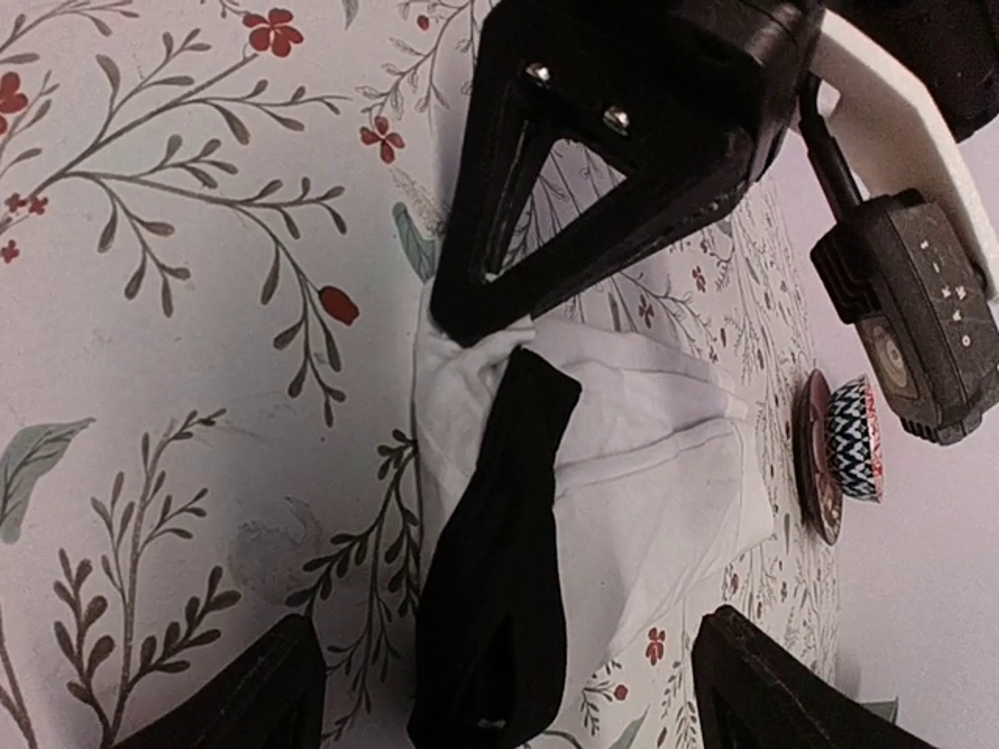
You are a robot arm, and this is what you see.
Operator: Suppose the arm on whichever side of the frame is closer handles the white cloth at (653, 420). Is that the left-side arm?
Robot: No
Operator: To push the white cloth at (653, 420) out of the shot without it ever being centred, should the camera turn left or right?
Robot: Left
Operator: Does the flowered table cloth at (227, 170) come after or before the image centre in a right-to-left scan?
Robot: After
